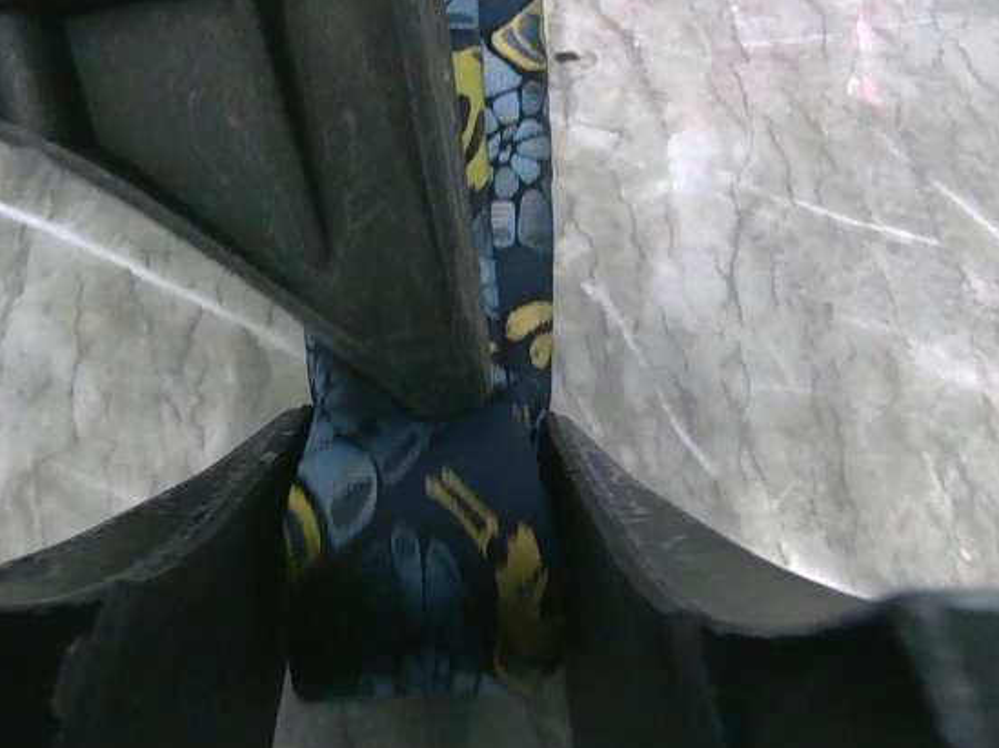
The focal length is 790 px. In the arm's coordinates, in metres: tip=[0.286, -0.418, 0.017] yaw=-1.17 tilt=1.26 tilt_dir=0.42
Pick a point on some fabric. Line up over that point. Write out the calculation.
Fabric: pixel (423, 543)
Going straight down, the gripper lands at: (429, 431)
Gap right in the picture ≈ 0.003 m
Gap up in the picture ≈ -0.024 m
Picture right, in the arm's axes = (cos(yaw), sin(yaw)) = (cos(-1.17), sin(-1.17)) = (0.390, -0.921)
Picture up, in the arm's axes = (-sin(yaw), cos(yaw)) = (0.921, 0.390)
Move = gap right × picture right + gap up × picture up = 0.003 × (0.390, -0.921) + (-0.024) × (0.921, 0.390) = (-0.021, -0.012) m
Target = tip + move = (0.286, -0.418) + (-0.021, -0.012) = (0.265, -0.430) m
Distance to move = √((-0.021)² + (-0.012)²) = 0.024 m
Lined up before moving (within 0.02 m)? 0.024 ≥ 0.02, so no
